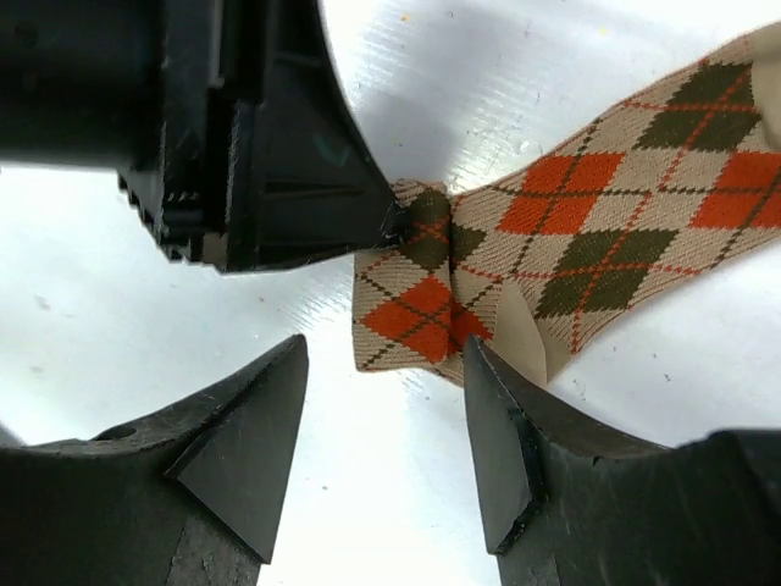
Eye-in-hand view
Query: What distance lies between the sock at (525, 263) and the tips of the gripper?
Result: 91 mm
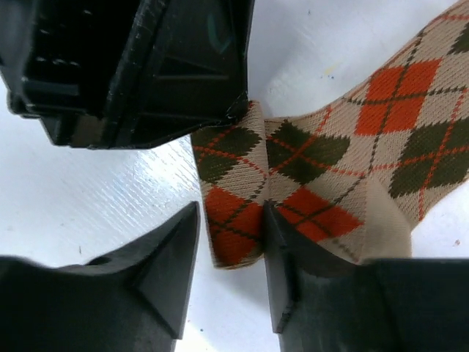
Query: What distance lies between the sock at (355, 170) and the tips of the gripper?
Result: 71 mm
